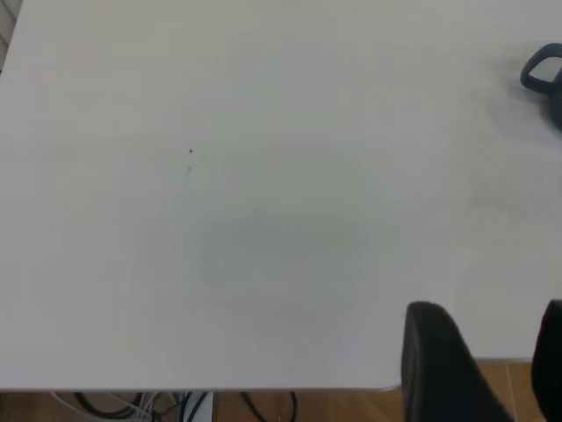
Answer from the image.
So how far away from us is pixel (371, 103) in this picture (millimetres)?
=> Depth: 587 millimetres.
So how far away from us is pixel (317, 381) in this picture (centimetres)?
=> Looks like 46.1 centimetres.
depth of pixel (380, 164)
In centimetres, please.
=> The depth is 55.3 centimetres.
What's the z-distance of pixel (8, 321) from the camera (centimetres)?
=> 49.4 centimetres, roughly.
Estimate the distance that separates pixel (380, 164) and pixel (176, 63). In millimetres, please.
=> 263 millimetres
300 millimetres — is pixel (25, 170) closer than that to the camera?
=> no
